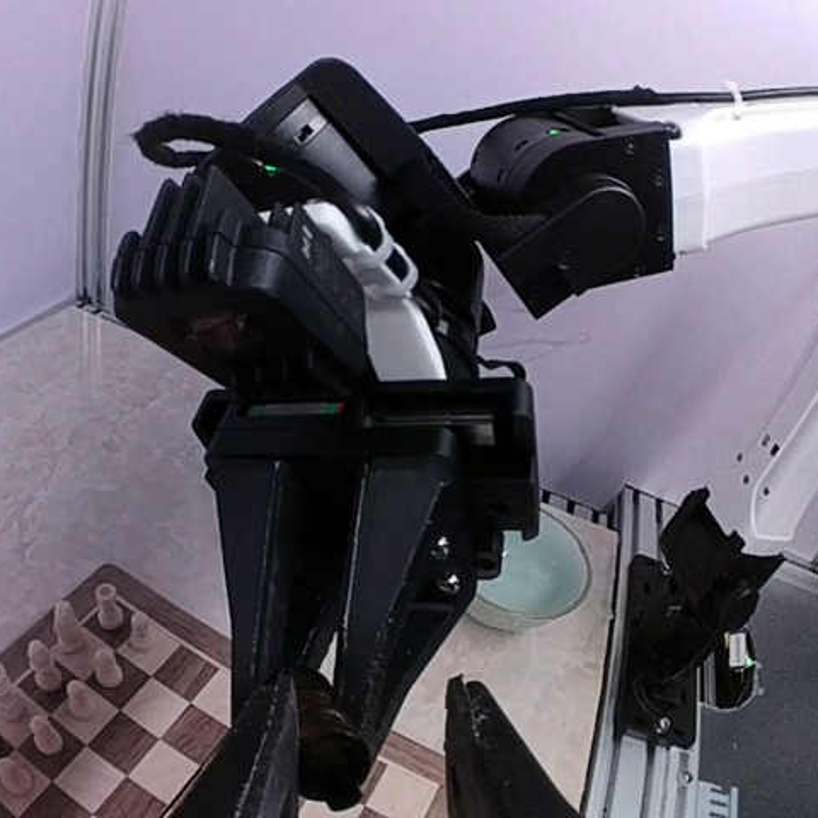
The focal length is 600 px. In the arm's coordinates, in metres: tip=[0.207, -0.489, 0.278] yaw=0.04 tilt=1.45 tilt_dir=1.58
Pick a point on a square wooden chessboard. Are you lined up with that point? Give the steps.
Square wooden chessboard: at (125, 762)
Spot straight below the gripper: (357, 737)
Offset right in the image: about -0.088 m
Offset up in the image: about 0.076 m (as if seen from straight overhead; perspective puts the point's pixel below the landing spot)
Image right, in the arm's axes = (cos(yaw), sin(yaw)) = (cos(0.04), sin(0.04)) = (0.999, 0.040)
Image up, in the arm's axes = (-sin(yaw), cos(yaw)) = (-0.040, 0.999)
Move = offset right * image right + offset up * image up = -0.088 * (0.999, 0.040) + 0.076 * (-0.040, 0.999) = (-0.091, 0.072) m
New position = tip + move = (0.207, -0.489) + (-0.091, 0.072) = (0.116, -0.417) m
Length of the move = sqrt((-0.091)^2 + 0.072^2) = 0.116 m
Lined up (within 0.02 m)? 0.116 >= 0.02, so no
